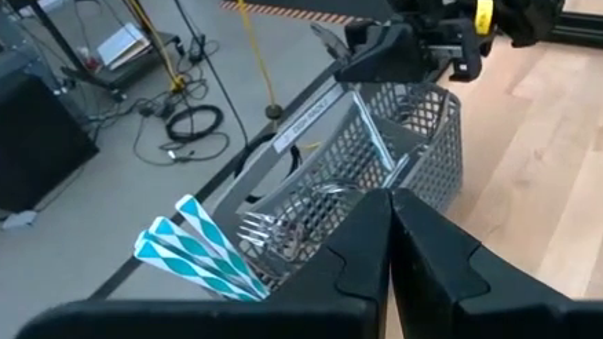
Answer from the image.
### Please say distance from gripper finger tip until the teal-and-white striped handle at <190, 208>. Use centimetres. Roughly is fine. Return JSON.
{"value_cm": 25}

